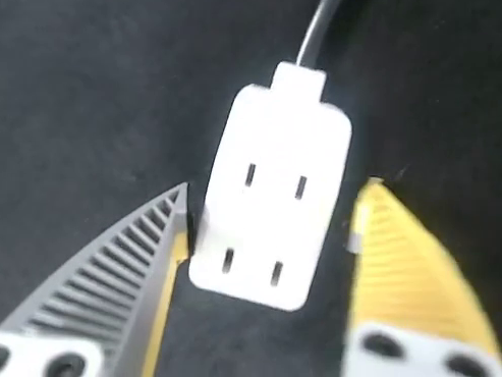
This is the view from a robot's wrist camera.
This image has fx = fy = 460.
How wide is the outlet socket where the fingers would close on it? (Unit: cm) Reply in plain English. -> The real-world width of the outlet socket is close to 2.9 centimeters.
Along whichever side is longest, how long is the outlet socket? (Unit: cm) Reply in plain English. -> The physical length of the outlet socket comes to roughly 5.6 centimeters.
